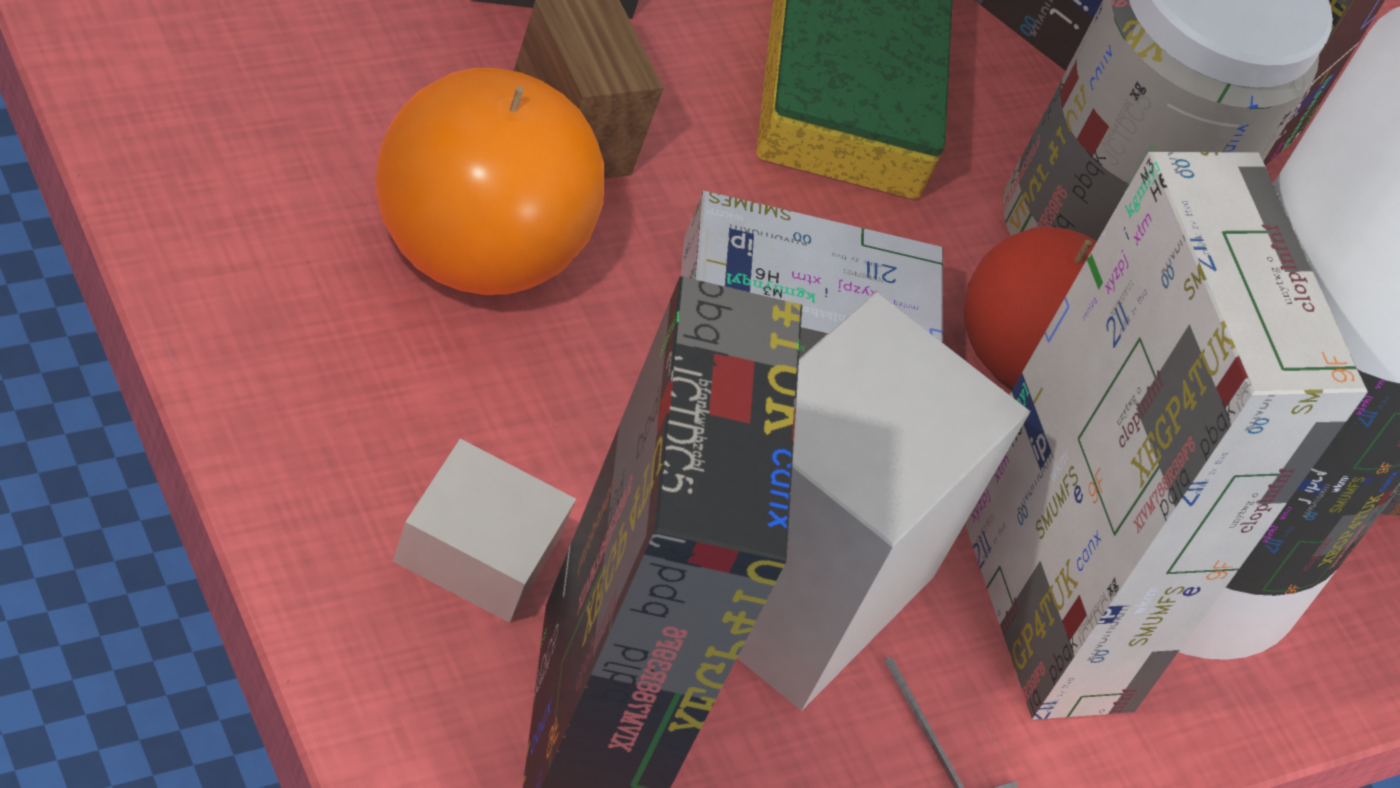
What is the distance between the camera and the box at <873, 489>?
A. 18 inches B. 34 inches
B

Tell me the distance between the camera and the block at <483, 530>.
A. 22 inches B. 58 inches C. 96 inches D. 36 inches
D

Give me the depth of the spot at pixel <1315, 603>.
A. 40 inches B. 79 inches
A

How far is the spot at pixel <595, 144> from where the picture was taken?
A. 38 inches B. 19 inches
A

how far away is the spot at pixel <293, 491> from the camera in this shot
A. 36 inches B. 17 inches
A

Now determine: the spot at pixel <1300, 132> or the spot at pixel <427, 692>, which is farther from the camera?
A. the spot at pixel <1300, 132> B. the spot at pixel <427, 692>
A

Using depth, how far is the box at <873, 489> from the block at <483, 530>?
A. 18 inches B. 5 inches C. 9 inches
B

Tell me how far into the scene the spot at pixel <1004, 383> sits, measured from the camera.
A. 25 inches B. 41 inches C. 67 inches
B

